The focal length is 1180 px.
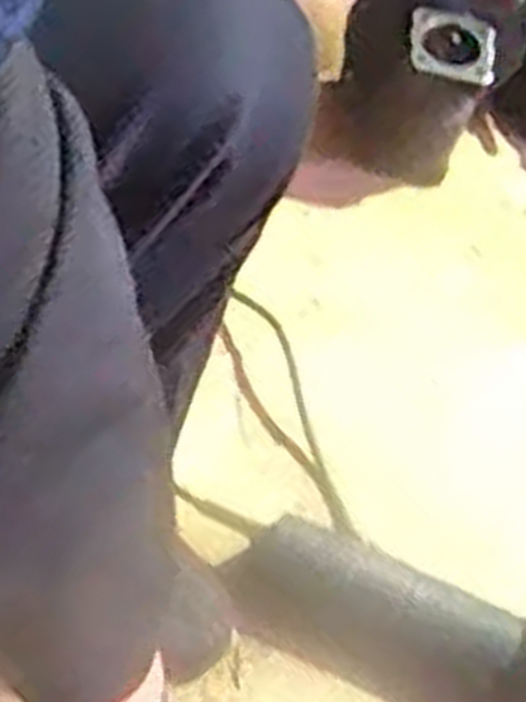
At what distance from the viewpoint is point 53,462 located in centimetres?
35.5

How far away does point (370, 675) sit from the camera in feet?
2.576

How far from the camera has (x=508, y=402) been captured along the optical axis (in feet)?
3.223

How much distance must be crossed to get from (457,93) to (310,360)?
25.1 cm

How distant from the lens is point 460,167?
1146 millimetres

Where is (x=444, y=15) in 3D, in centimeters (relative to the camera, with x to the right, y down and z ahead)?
(14.5, -27.0, 102.5)

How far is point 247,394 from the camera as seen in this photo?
35.73 inches

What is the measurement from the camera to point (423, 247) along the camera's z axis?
3.511 feet

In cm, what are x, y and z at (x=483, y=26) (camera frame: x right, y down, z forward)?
(17.8, -26.3, 103.2)

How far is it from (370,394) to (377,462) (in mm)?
60

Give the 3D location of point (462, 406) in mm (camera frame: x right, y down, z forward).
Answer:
(161, 47, 981)

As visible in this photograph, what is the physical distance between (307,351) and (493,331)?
0.522ft

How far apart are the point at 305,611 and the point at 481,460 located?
22.8cm

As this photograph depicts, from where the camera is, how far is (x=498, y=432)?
96.8cm

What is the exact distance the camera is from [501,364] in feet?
3.281

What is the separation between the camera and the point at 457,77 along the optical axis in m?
1.008

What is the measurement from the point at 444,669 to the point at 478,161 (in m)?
0.530
